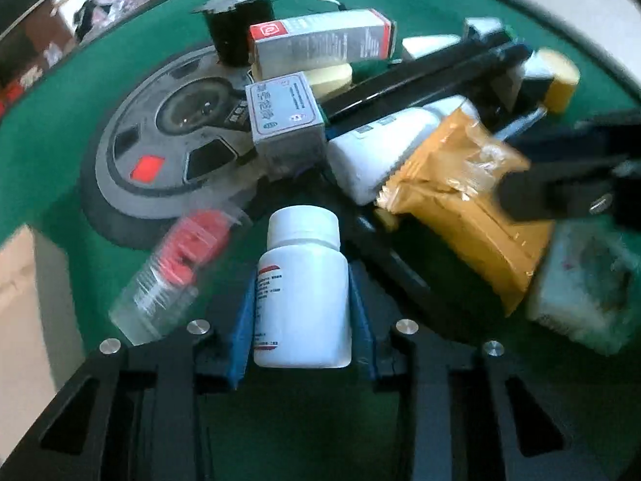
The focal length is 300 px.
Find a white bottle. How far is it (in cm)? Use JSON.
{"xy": [303, 285], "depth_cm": 9.3}
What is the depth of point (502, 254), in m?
0.085
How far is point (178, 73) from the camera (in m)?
0.234
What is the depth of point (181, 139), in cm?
18.4
